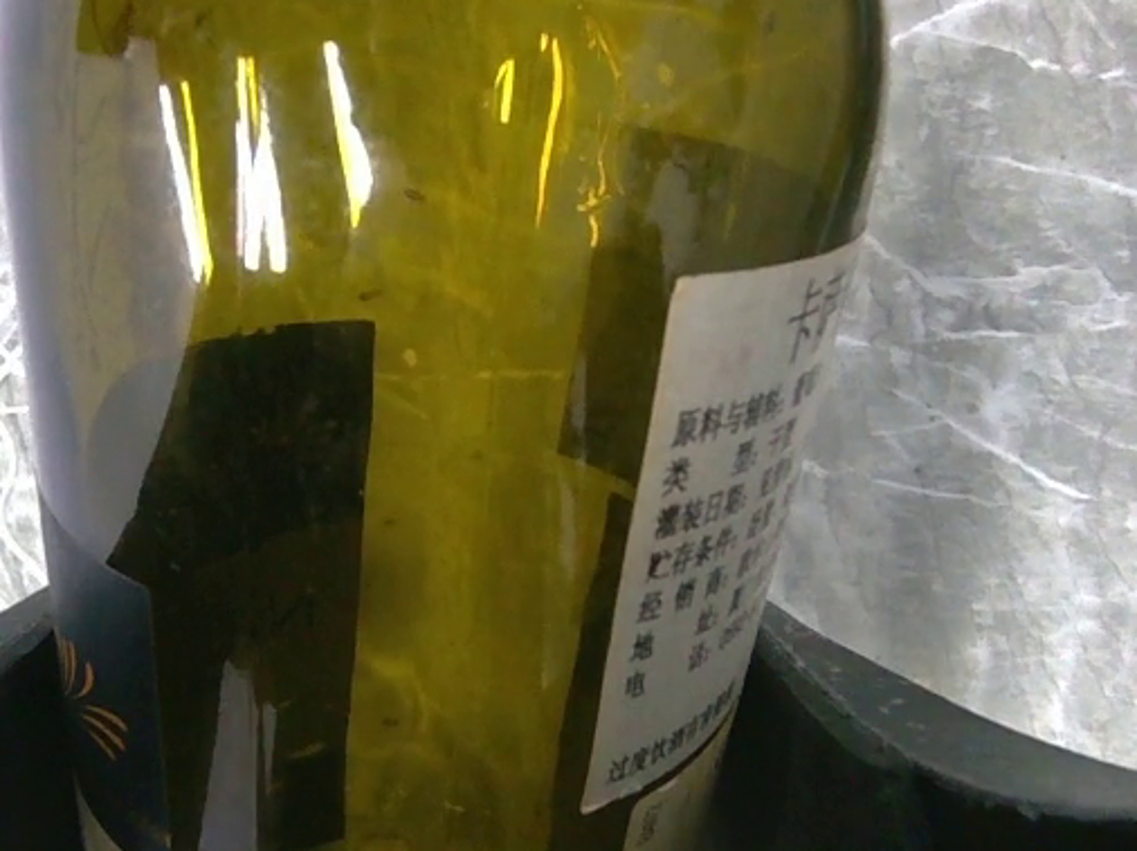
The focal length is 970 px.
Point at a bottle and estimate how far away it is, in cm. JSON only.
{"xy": [437, 156], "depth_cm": 6.0}
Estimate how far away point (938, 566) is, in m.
0.255
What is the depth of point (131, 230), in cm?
6.5
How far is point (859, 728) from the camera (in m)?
0.085
